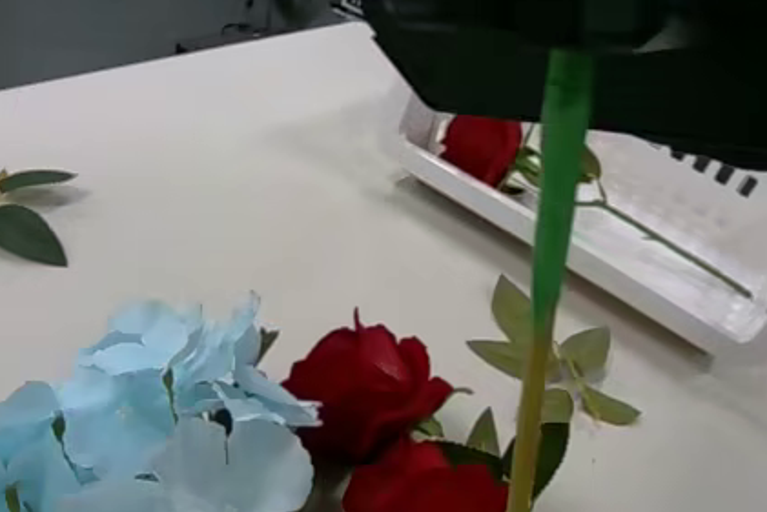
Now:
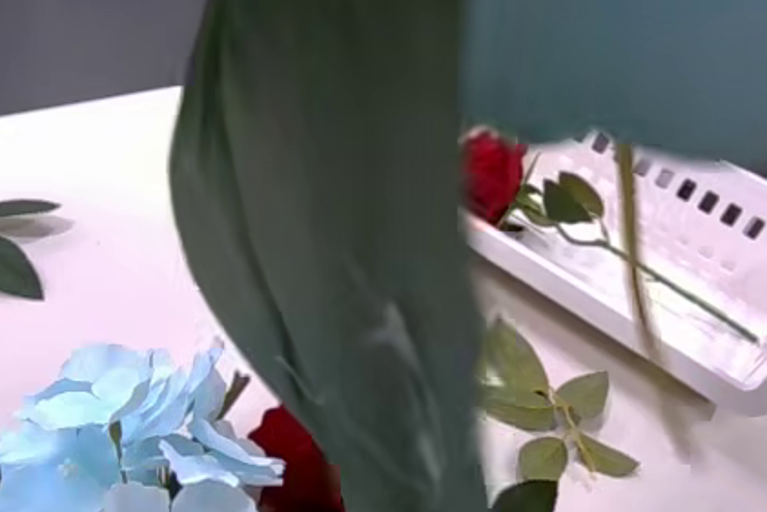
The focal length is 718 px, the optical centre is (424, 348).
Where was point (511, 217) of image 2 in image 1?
[510, 180]
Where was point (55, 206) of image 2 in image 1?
[71, 176]
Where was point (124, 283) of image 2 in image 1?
[143, 249]
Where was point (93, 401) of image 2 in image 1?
[144, 351]
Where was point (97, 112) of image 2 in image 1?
[102, 83]
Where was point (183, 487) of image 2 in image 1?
[235, 425]
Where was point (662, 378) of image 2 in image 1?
[660, 332]
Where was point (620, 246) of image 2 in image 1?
[617, 206]
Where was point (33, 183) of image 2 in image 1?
[47, 154]
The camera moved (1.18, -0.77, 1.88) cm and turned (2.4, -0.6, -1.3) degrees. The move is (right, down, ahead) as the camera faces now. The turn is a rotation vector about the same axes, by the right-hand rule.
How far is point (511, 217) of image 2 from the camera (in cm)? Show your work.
Same point in image 1: (510, 180)
Lens distortion: small
Without the rotation = (510, 180) rotated by (-2.4, 0.6, 1.3) degrees = (520, 213)
Shift in x = 520 − 511 = 9 px, too small to triangulate
Depth ≈ 66.2 cm
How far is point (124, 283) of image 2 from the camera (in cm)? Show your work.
Same point in image 1: (143, 249)
Lens distortion: small
Without the rotation = (143, 249) rotated by (-2.4, 0.6, 1.3) degrees = (155, 274)
Shift in x = 155 − 124 = 31 px
Pixels from centre = 155 − 424 = -269 px
Depth = (focal length × move right − pixels from centre × move ahead) / shift = (718 × 1.18 − (-269) × 1.88) / 31 = (847.24 − (-505.72)) / 31 = 1352.96 / 31 = 43.6 cm
